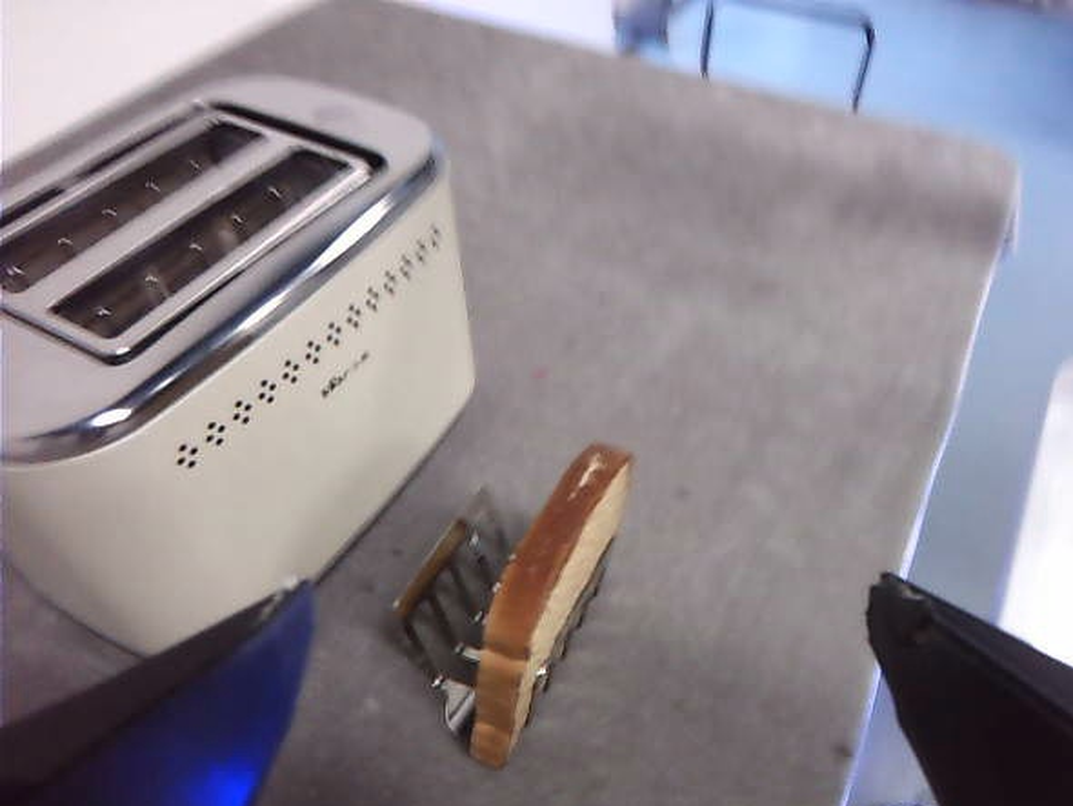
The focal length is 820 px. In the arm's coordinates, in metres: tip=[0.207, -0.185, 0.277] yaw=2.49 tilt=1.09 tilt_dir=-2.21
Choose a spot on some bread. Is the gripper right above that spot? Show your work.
Bread: pixel (544, 594)
Spot straight below the gripper: below the picture
Error right in the picture ≈ -0.021 m
Error up in the picture ≈ 0.074 m
Picture right, in the arm's axes = (cos(yaw), sin(yaw)) = (cos(2.49), sin(2.49)) = (-0.795, 0.606)
Picture up, in the arm's axes = (-sin(yaw), cos(yaw)) = (-0.606, -0.795)
Move = error right × picture right + error up × picture up = -0.021 × (-0.795, 0.606) + 0.074 × (-0.606, -0.795) = (-0.028, -0.072) m
Target = tip + move = (0.207, -0.185) + (-0.028, -0.072) = (0.179, -0.257) m
Length of the move = √((-0.028)² + (-0.072)²) = 0.077 m
Lined up (within 0.02 m)? 0.077 ≥ 0.02, so no
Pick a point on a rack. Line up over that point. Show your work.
Rack: pixel (446, 594)
Spot straight below the gripper: below the picture
Error right in the picture ≈ -0.091 m
Error up in the picture ≈ 0.163 m
Picture right, in the arm's axes = (cos(yaw), sin(yaw)) = (cos(2.49), sin(2.49)) = (-0.795, 0.606)
Picture up, in the arm's axes = (-sin(yaw), cos(yaw)) = (-0.606, -0.795)
Move = error right × picture right + error up × picture up = -0.091 × (-0.795, 0.606) + 0.163 × (-0.606, -0.795) = (-0.026, -0.185) m
Target = tip + move = (0.207, -0.185) + (-0.026, -0.185) = (0.181, -0.370) m
Length of the move = √((-0.026)² + (-0.185)²) = 0.187 m
Lined up before moving (within 0.02 m)? 0.187 ≥ 0.02, so no
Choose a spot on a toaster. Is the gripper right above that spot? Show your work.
Toaster: pixel (220, 362)
Spot straight below the gripper: below the picture
Error right in the picture ≈ -0.144 m
Error up in the picture ≈ 0.161 m
Picture right, in the arm's axes = (cos(yaw), sin(yaw)) = (cos(2.49), sin(2.49)) = (-0.795, 0.606)
Picture up, in the arm's axes = (-sin(yaw), cos(yaw)) = (-0.606, -0.795)
Move = error right × picture right + error up × picture up = -0.144 × (-0.795, 0.606) + 0.161 × (-0.606, -0.795) = (0.017, -0.215) m
Target = tip + move = (0.207, -0.185) + (0.017, -0.215) = (0.224, -0.400) m
Length of the move = √(0.017² + (-0.215)²) = 0.216 m
Lined up (within 0.02 m)? 0.216 ≥ 0.02, so no
